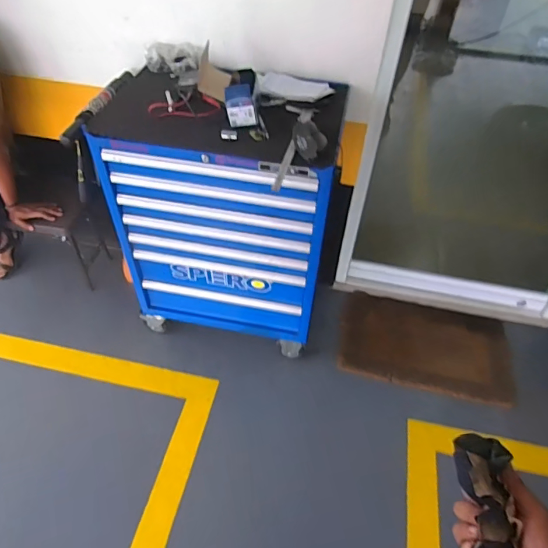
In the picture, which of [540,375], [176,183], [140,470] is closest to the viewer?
[176,183]

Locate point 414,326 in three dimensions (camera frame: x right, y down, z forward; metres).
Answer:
(0.581, 0.217, 1.777)

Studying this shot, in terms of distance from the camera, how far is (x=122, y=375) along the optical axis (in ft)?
5.459

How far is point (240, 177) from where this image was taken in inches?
44.53

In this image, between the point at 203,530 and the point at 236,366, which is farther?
the point at 236,366

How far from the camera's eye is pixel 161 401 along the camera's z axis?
1622 millimetres

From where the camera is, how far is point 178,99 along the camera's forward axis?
120.5 centimetres

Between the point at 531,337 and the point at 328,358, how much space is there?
872mm

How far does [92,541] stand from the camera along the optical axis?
1524 millimetres

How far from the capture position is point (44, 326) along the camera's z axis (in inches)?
79.28

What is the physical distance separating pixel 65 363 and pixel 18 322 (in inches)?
20.17

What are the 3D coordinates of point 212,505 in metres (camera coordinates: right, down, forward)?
(-0.204, 0.767, 1.397)

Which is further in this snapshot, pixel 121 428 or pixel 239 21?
pixel 121 428

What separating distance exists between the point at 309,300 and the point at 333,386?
446 mm

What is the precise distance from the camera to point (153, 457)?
1.603 meters

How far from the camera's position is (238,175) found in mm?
1128

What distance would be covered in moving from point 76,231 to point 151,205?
0.684 meters

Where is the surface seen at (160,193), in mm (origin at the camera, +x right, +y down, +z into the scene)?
(-336, -237, 1283)

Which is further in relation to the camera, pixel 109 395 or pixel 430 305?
pixel 430 305

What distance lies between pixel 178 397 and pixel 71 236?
0.795 m

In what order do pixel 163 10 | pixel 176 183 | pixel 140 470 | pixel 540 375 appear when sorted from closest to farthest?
pixel 176 183 → pixel 163 10 → pixel 140 470 → pixel 540 375

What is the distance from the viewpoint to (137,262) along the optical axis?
1469 millimetres

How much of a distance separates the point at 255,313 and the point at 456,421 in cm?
86.5
